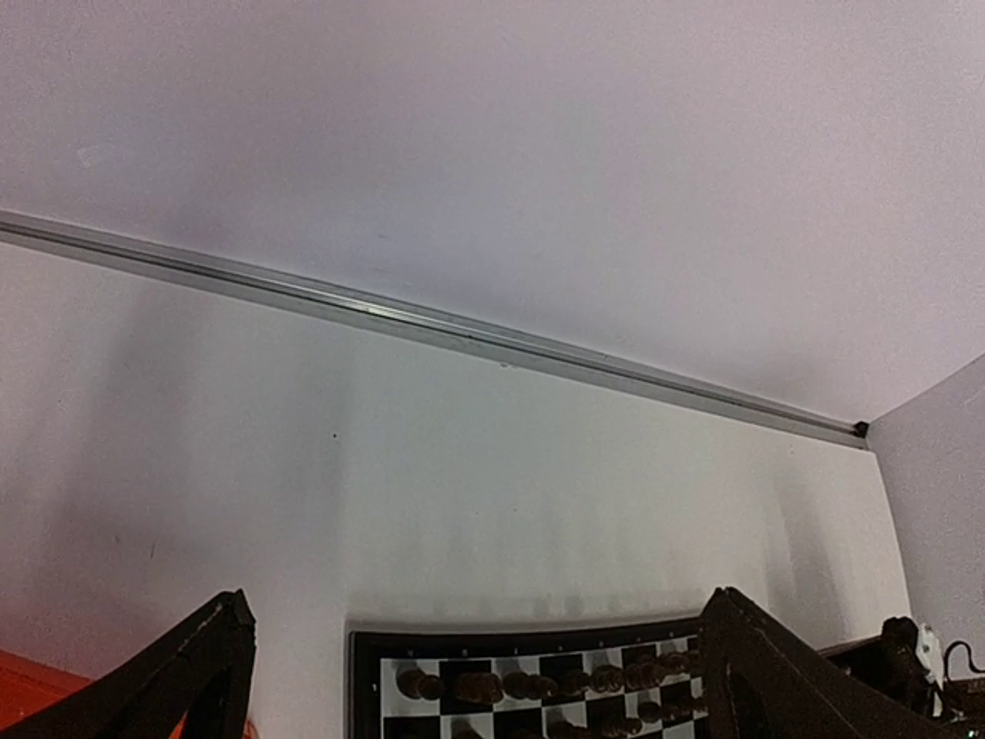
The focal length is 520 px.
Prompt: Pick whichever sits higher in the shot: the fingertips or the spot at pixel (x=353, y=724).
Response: The fingertips are higher in the shot.

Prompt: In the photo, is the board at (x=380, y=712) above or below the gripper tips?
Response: The board at (x=380, y=712) appears below the gripper tips in the photo.

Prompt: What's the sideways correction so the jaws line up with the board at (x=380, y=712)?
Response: Best guess: 51 mm to the left.

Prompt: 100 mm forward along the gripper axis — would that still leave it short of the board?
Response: Nope

